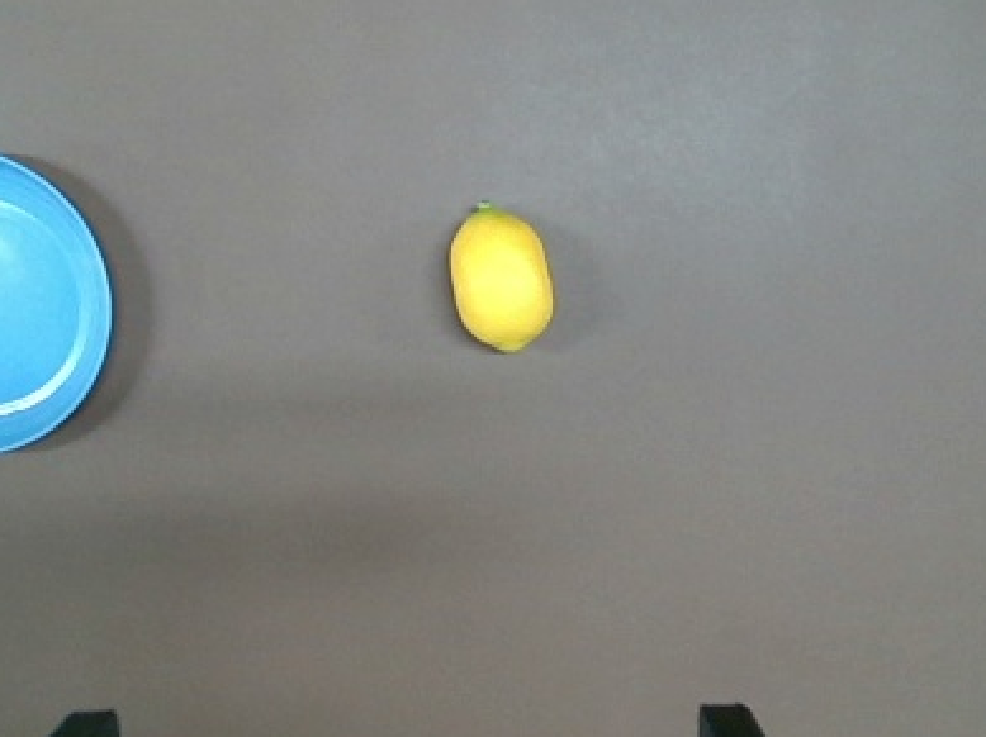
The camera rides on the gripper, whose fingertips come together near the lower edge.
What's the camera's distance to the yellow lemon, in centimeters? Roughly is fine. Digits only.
57
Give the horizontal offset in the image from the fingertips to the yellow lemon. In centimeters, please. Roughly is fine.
right by 3
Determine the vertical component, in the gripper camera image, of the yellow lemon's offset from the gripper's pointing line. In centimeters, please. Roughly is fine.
up by 8
